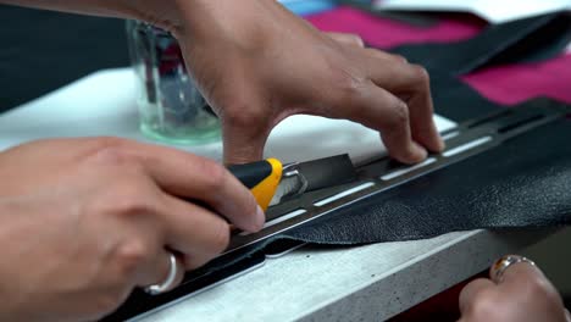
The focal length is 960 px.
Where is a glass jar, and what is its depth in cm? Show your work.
Position in the image: (167, 89)
Edges: (134, 21), (193, 143)
Size in the image = sqrt((193 - 134)^2 + (143 - 21)^2) = 136 px
Actual size: about 9.4 cm
Depth = focal length * actual size / size in the image = 960 * 9.4 / 136 = 66.4 cm
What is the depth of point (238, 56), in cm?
55.4
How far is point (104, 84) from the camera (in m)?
0.733
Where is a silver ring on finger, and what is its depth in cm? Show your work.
Position in the image: (506, 265)
Edges: (491, 275), (525, 257)
Size in the image = sqrt((525 - 491)^2 + (275 - 257)^2) = 38 px
Actual size: about 2.1 cm
Depth = focal length * actual size / size in the image = 960 * 2.1 / 38 = 53.1 cm
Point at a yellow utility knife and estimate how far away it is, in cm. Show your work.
Position in the image: (292, 177)
Edges: (242, 182), (354, 170)
Size in the image = sqrt((354 - 242)^2 + (182 - 170)^2) = 113 px
Actual size: about 6.5 cm
Depth = focal length * actual size / size in the image = 960 * 6.5 / 113 = 55.2 cm
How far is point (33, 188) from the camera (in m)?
0.445
